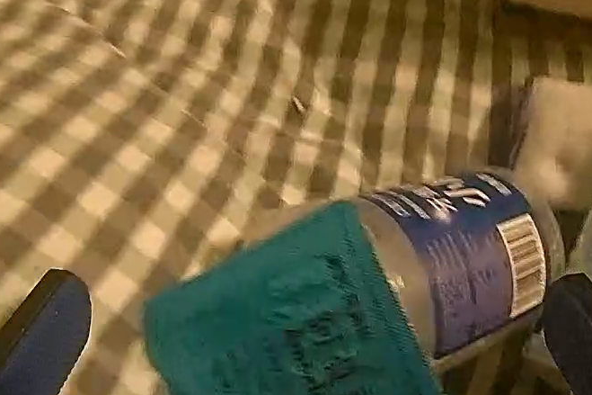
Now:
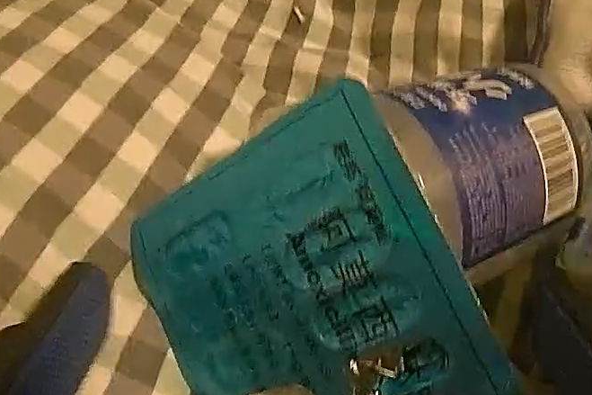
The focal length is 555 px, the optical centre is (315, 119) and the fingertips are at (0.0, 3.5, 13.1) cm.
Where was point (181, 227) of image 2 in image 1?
[188, 315]
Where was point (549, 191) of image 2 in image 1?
[517, 289]
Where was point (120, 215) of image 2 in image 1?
[134, 296]
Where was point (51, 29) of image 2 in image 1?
[71, 115]
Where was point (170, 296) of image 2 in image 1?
[176, 372]
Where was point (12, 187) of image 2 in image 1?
[37, 268]
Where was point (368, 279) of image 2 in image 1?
[351, 370]
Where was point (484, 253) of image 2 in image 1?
[454, 345]
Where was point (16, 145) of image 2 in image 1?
[41, 230]
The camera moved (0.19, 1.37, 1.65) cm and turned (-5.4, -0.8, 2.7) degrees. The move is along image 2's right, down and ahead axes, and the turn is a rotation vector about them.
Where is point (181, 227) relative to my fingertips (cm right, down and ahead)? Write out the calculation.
Match in image 1: (188, 315)
Lens distortion: too large to triangulate
Depth ≈ 11.9 cm
Right of the camera ≈ -3.0 cm
Down from the camera ≈ 2.4 cm
Offset = (right, down, depth) − fingertips = (-3.0, 2.4, 11.9) − (0.0, 3.5, 13.1) = (-3.0, -1.1, -1.2) cm
Is that point where the fingertips would close? maybe
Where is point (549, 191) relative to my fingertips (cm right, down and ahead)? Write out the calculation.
Match in image 1: (517, 289)
Lens distortion: too large to triangulate
Depth ≈ 13.5 cm
Right of the camera ≈ 6.1 cm
Down from the camera ≈ 1.9 cm
Offset = (right, down, depth) − fingertips = (6.1, 1.9, 13.5) − (0.0, 3.5, 13.1) = (6.1, -1.6, 0.4) cm
Is that point where the fingertips would close? no
